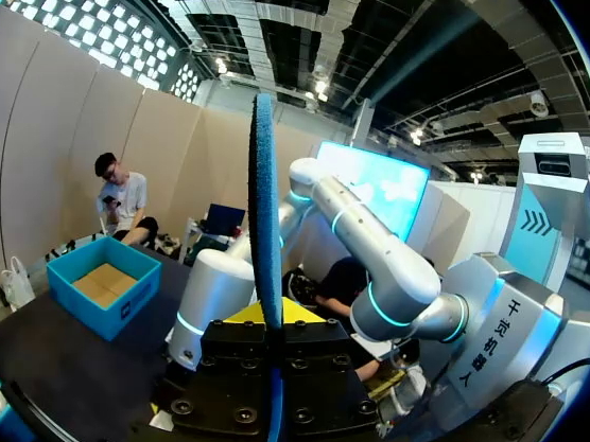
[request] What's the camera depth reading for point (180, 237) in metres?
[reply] The camera is 2.64 m from point (180, 237).
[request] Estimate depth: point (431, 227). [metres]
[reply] Somewhere near 2.21 m.
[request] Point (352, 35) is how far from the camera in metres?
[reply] Point (352, 35) sits about 3.47 m away.
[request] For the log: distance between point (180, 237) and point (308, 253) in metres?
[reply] Just about 1.66 m.
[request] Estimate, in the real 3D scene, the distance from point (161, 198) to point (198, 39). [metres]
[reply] My estimate is 5.11 m.
